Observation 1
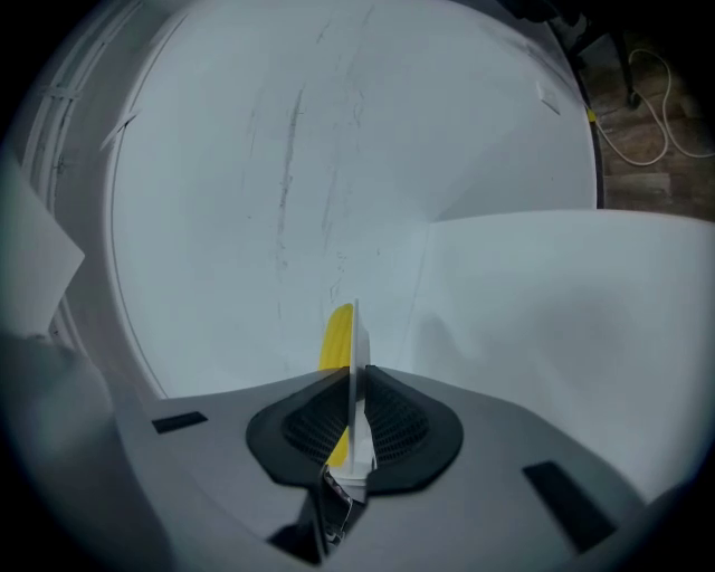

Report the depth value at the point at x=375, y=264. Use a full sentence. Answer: The distance from the camera to the point at x=375, y=264 is 0.359 meters.
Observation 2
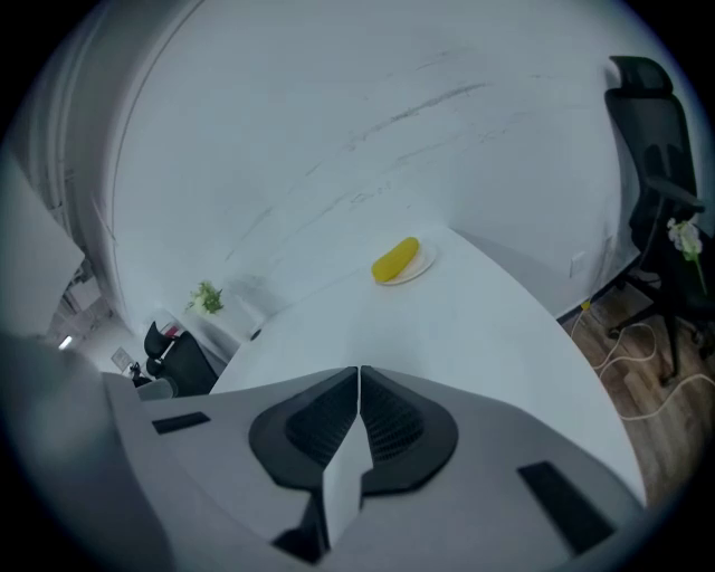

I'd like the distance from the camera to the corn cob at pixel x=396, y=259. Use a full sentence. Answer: The corn cob at pixel x=396, y=259 sits 0.378 meters from the camera.
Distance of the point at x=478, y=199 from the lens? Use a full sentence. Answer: The point at x=478, y=199 has a depth from the camera of 0.395 meters.
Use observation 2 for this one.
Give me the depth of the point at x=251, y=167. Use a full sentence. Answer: The point at x=251, y=167 is at a depth of 0.406 meters.
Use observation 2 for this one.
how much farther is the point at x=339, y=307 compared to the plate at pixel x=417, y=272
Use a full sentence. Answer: Seen from the camera, the point at x=339, y=307 lies further off than the plate at pixel x=417, y=272 by about 0.087 meters.
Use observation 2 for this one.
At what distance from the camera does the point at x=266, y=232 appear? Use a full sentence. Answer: The point at x=266, y=232 lies at roughly 0.520 meters from the camera.
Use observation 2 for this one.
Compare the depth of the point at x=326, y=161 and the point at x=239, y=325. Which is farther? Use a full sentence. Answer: Seen from the camera, of the point at x=326, y=161 and the point at x=239, y=325 the further one is the point at x=239, y=325.
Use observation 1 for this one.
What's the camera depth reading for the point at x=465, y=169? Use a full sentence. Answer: From the look of it, the point at x=465, y=169 is 0.285 meters from the camera.
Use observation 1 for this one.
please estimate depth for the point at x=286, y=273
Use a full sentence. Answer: The camera is separated from the point at x=286, y=273 by 0.377 meters.
